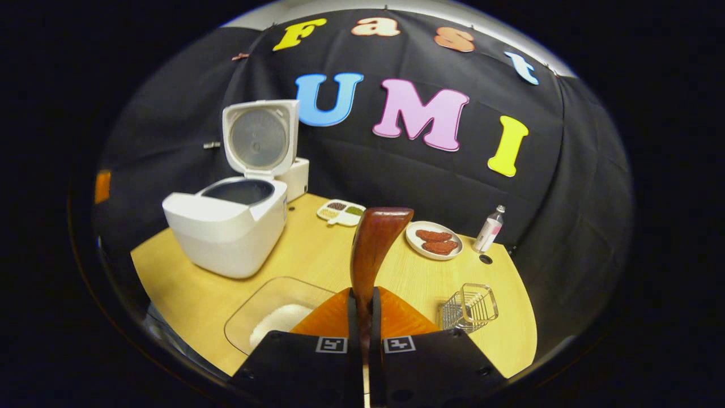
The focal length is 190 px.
The wooden spoon at column 374, row 249 and the table at column 317, row 249 differ in depth, and the closer of them is the wooden spoon.
The photo places the surface at column 411, row 117 at a depth of 630 millimetres.
Of the surface at column 340, row 281 and the surface at column 504, row 264, the shallower in depth is the surface at column 340, row 281.
The vector from the table at column 317, row 249 to the wooden spoon at column 374, row 249 has a length of 393 millimetres.
From where the picture was taken, the surface at column 243, row 268 is about 272 millimetres away.
The depth at the surface at column 421, row 209 is 781 millimetres.
A straight line from the surface at column 504, row 264 to the surface at column 340, row 281 would be 551 millimetres long.
